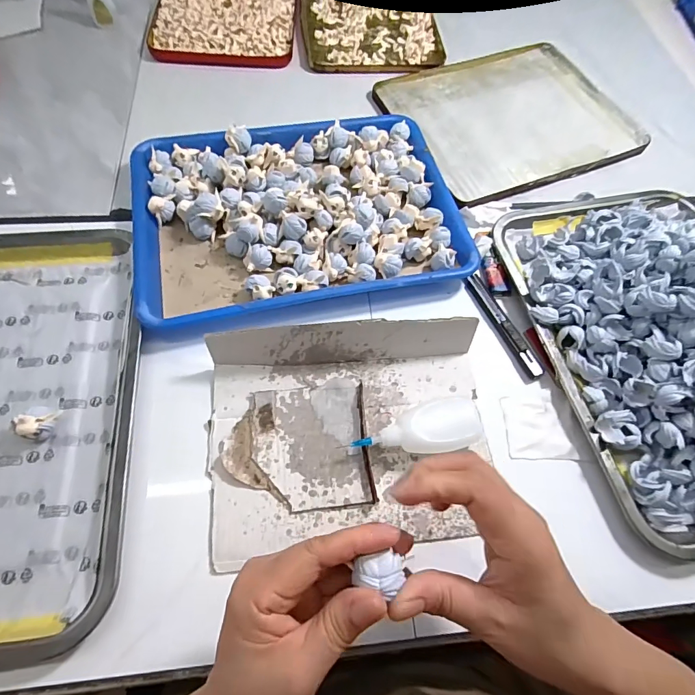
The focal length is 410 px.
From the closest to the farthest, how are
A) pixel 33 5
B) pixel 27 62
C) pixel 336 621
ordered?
pixel 336 621 < pixel 27 62 < pixel 33 5

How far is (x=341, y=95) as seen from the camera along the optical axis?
0.542 m

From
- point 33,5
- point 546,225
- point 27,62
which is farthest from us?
point 33,5

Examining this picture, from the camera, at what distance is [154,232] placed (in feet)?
1.354

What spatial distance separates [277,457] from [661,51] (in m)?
0.793

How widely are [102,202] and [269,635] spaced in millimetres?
466

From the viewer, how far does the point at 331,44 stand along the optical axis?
1.901ft

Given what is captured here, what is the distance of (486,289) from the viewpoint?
416 millimetres

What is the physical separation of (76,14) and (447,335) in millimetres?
684

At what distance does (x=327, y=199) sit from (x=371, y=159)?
87 millimetres

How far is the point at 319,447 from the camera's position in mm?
339

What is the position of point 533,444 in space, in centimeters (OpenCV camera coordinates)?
(16.4, 8.6, 35.8)

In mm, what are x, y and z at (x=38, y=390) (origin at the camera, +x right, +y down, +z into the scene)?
(-267, 38, 352)

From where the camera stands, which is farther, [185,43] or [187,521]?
[185,43]

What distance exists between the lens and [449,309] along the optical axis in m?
0.414

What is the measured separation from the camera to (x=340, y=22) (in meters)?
0.599

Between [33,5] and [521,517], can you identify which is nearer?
[521,517]

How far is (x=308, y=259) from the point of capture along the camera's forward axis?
39.5 centimetres

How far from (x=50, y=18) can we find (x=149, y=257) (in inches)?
18.15

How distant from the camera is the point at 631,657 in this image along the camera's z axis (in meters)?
0.215

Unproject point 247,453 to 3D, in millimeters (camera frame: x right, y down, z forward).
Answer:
(-81, 86, 333)

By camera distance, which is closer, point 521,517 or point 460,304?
point 521,517

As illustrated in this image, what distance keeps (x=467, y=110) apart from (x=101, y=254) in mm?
473
